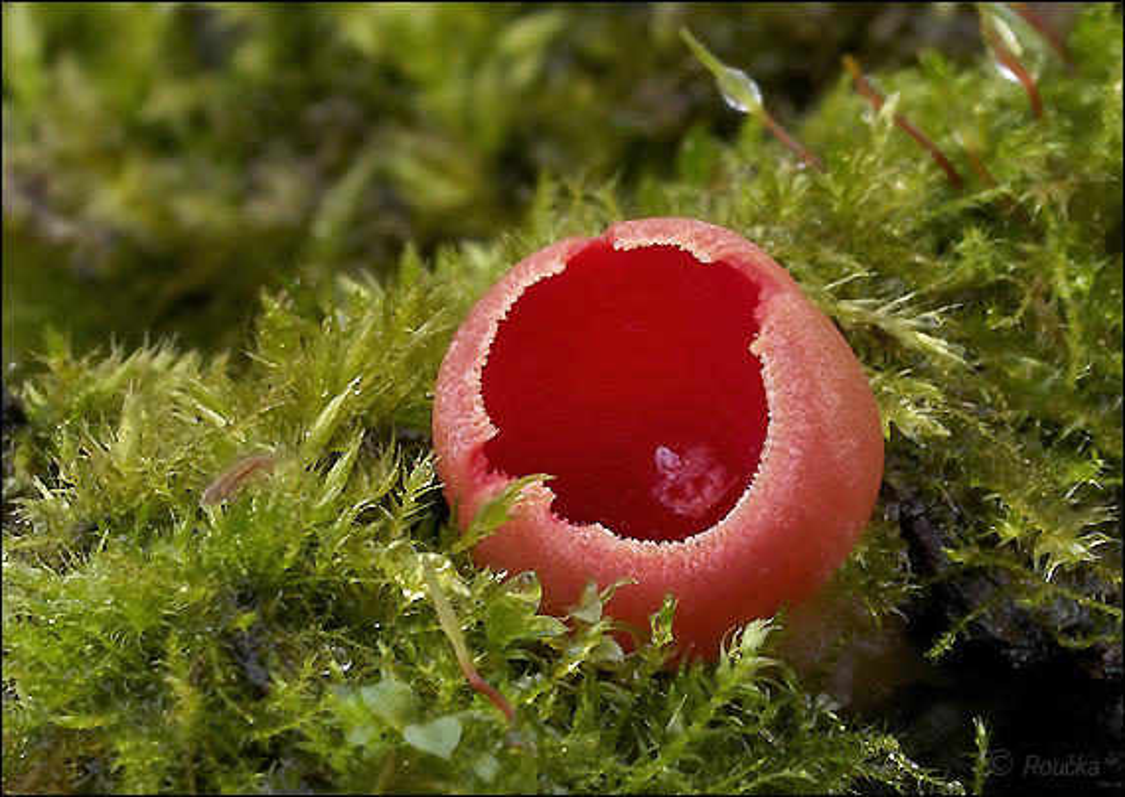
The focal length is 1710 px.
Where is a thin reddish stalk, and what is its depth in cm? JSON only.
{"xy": [900, 121], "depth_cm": 9.9}
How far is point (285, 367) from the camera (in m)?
0.09
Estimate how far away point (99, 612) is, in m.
0.08
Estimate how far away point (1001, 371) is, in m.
0.09
